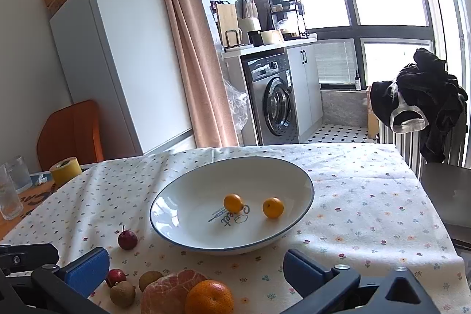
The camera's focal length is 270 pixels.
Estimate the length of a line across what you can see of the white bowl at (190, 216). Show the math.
True span ≈ 19.6 cm
Opposite edges: (151, 223), (313, 190)
Apparent span = √((313 - 151)² + (223 - 190)²) = 165 px
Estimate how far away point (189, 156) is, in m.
0.580
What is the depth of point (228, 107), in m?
1.387
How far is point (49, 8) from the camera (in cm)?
110.0
